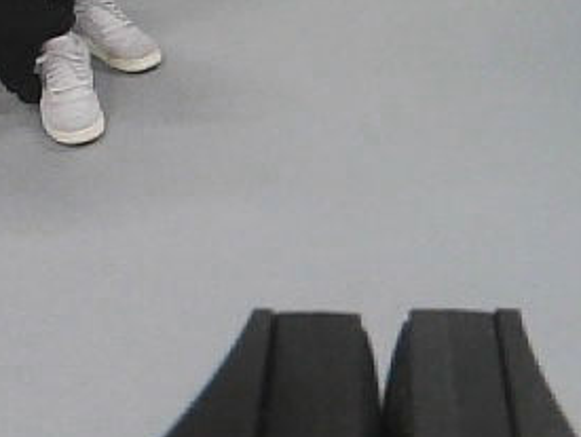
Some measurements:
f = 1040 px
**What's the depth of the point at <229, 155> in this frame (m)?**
I'd estimate 1.815 m.

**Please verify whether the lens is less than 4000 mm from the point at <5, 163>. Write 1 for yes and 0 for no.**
1

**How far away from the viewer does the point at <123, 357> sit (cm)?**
144.4 cm.

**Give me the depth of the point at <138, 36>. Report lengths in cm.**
About 208.5 cm from the camera.

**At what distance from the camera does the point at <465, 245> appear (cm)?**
About 154.7 cm.

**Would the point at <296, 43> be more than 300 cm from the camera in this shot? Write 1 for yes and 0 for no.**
0

